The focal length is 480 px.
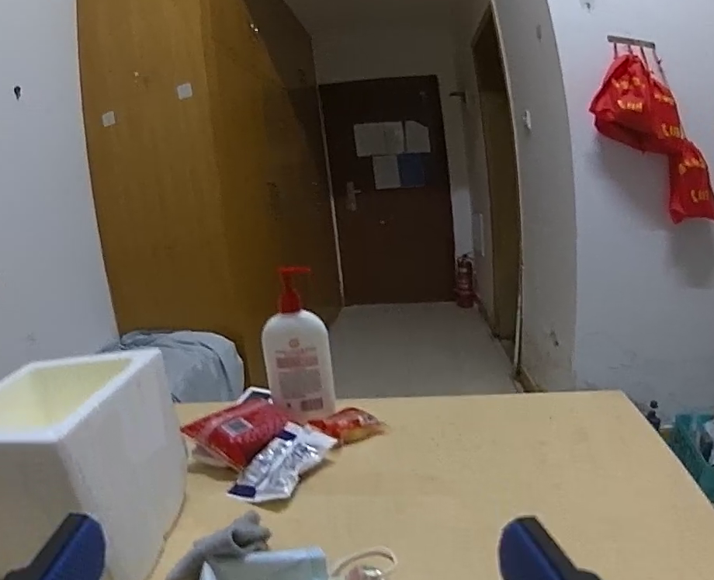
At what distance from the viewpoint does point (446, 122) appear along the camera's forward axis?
13.048 feet

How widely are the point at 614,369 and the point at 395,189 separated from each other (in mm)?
2884

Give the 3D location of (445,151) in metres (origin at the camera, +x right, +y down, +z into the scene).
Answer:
(0.790, -1.231, 4.039)

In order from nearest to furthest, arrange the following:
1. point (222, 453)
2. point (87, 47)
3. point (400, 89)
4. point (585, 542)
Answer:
point (585, 542) → point (222, 453) → point (87, 47) → point (400, 89)

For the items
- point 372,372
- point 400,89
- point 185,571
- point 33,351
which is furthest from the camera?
point 400,89

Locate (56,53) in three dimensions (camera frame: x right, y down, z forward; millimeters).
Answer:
(-1166, -1056, 1505)

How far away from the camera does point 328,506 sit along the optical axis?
416 millimetres

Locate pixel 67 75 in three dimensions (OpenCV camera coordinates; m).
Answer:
(-1.152, -0.975, 1.597)

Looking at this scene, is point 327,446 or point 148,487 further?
point 327,446

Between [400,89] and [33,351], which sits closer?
[33,351]

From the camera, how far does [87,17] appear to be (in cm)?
161.5

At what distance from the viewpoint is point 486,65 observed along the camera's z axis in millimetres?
2755

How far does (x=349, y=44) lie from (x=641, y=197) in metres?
3.25

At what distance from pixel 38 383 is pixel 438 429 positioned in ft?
1.50

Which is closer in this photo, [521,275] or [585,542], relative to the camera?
[585,542]

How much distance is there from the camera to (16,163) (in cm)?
132.4

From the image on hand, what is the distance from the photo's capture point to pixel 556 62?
1454 mm

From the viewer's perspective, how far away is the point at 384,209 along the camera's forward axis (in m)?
4.21

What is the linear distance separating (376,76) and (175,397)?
3.49m

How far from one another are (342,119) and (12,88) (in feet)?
10.15

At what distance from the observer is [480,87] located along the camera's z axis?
2881 millimetres

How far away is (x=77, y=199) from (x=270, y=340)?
1563 mm

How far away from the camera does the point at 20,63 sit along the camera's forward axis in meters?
1.31
